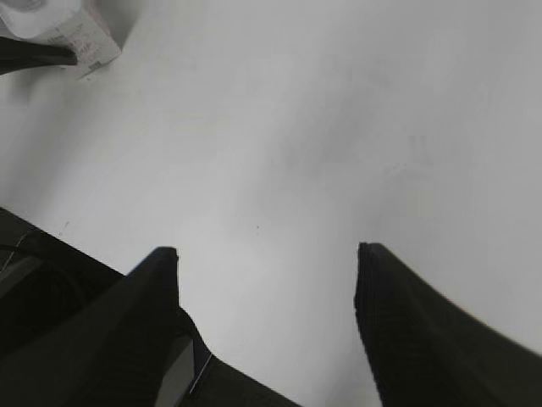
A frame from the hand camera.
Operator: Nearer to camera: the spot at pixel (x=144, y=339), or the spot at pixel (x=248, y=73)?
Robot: The spot at pixel (x=144, y=339).
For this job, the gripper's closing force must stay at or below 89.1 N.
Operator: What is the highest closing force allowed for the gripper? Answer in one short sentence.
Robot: The highest closing force allowed is 89.1 N.
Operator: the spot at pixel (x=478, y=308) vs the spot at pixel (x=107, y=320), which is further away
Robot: The spot at pixel (x=478, y=308).
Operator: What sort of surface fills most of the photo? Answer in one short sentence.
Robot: It is a plain, smooth white surface, like a tabletop.
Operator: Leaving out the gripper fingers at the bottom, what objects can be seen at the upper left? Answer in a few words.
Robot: White container with printing, dark pointed object
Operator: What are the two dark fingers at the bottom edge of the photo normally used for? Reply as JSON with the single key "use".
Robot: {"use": "gripping and holding objects"}
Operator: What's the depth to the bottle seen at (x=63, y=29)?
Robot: 12.4 in.
